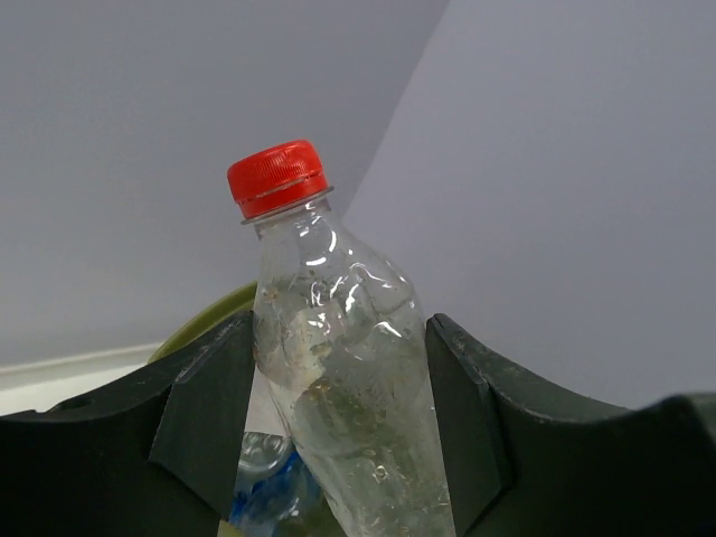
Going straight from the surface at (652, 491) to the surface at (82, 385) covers 64.1 cm.
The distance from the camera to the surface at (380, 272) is 15.0 cm.
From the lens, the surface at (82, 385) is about 54.5 cm away.
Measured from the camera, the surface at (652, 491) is 4.1 cm away.
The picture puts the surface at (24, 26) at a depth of 33.3 cm.
